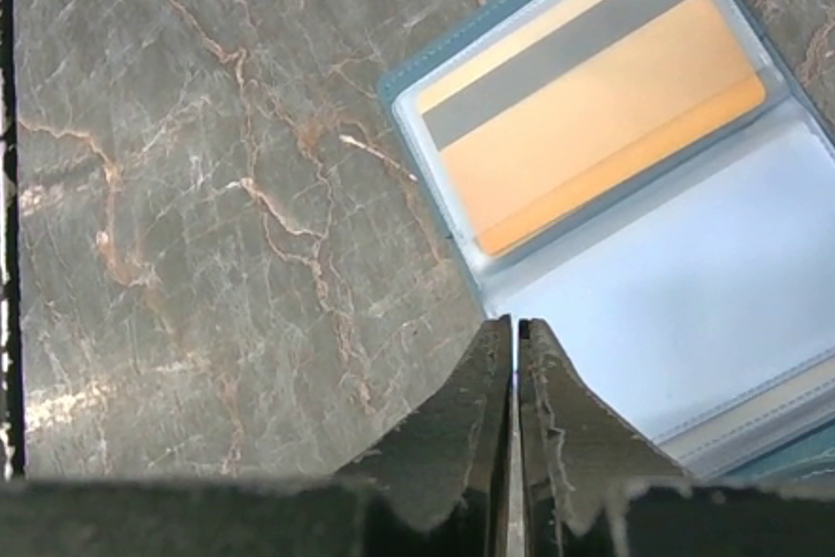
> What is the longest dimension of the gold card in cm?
8.5cm
